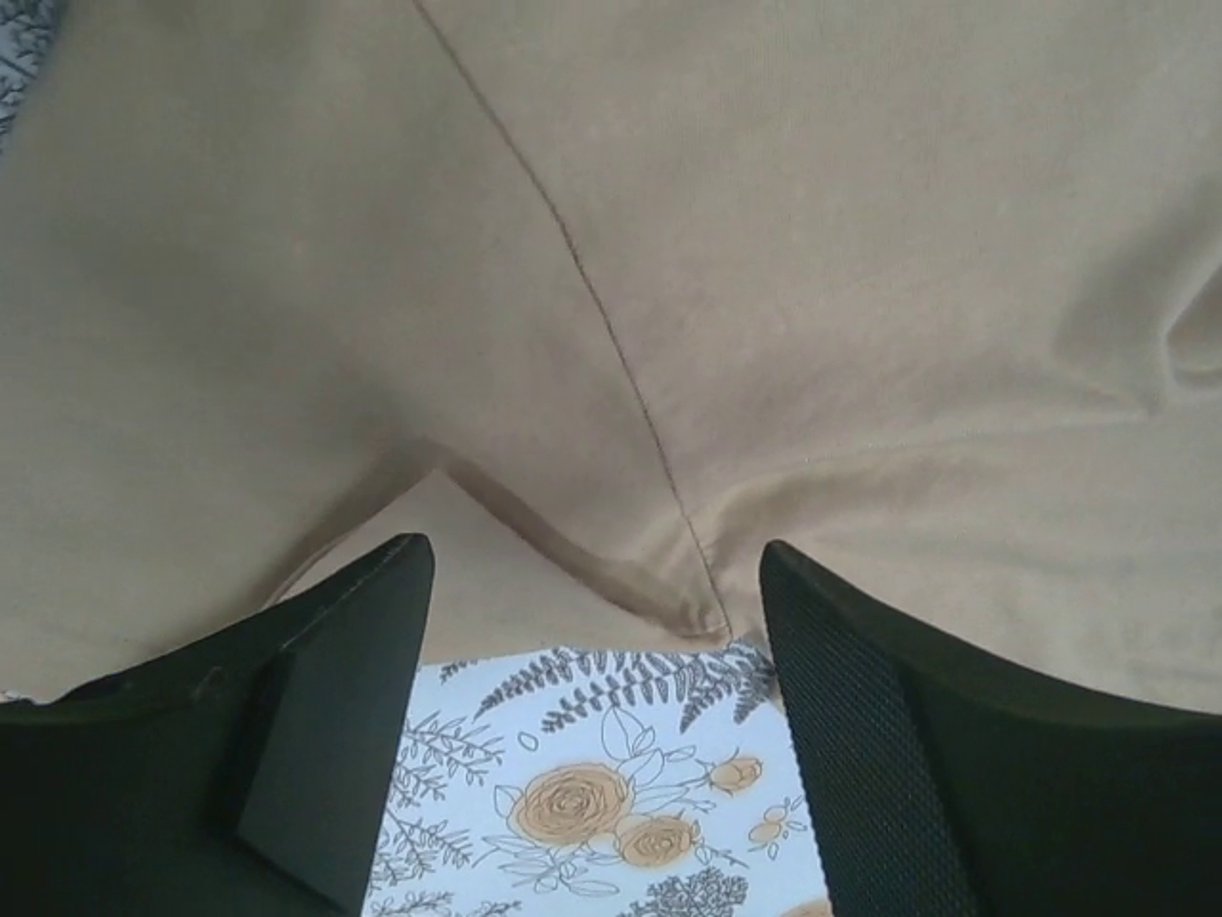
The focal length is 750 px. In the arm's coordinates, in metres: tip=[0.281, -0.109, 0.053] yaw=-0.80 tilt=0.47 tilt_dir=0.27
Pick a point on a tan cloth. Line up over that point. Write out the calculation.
Tan cloth: at (697, 277)
Spot straight below the gripper: (551, 465)
Gap right in the picture ≈ 0.034 m
Gap up in the picture ≈ 0.045 m
Picture right, in the arm's axes = (cos(yaw), sin(yaw)) = (cos(-0.80), sin(-0.80)) = (0.697, -0.717)
Picture up, in the arm's axes = (-sin(yaw), cos(yaw)) = (0.717, 0.697)
Move = gap right × picture right + gap up × picture up = 0.034 × (0.697, -0.717) + 0.045 × (0.717, 0.697) = (0.056, 0.007) m
Goal = tip + move = (0.281, -0.109) + (0.056, 0.007) = (0.337, -0.102) m
Distance to move = √(0.056² + 0.007²) = 0.056 m
Lined up before moving (within 0.02 m)? 0.056 ≥ 0.02, so no
